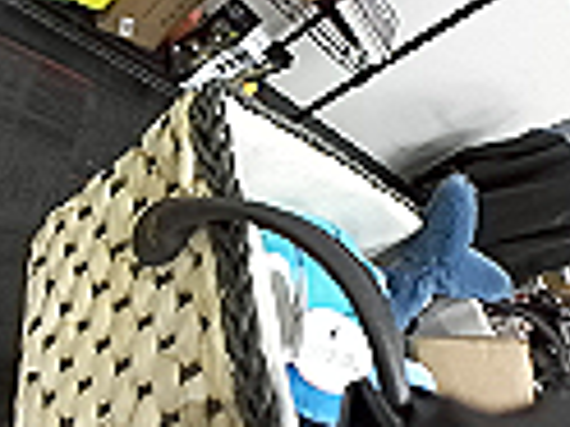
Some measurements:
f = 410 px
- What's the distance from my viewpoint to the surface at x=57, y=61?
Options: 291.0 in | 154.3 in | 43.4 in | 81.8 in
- 43.4 in
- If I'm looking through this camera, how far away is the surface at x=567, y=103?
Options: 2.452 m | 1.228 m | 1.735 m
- 1.735 m
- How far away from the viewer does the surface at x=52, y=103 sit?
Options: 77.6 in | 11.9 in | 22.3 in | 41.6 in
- 41.6 in
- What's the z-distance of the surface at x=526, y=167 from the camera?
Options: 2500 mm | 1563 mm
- 1563 mm
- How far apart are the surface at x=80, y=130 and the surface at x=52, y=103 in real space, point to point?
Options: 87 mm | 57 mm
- 87 mm
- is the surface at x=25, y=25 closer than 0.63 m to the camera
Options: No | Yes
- No
